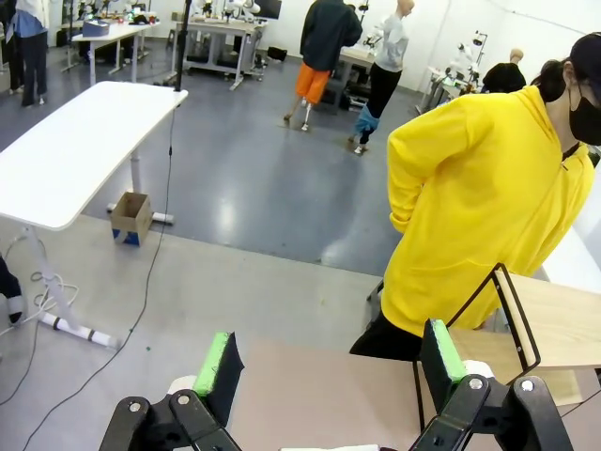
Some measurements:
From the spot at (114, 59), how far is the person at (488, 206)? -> 551 cm.
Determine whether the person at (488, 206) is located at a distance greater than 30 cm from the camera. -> Yes.
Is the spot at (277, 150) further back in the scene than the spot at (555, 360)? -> Yes.
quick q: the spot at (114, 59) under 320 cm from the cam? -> No.
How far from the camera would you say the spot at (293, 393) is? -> 65 cm.
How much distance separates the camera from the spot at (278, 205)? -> 249 cm.
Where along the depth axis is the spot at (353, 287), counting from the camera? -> 209 cm.
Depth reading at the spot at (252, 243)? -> 215 cm.
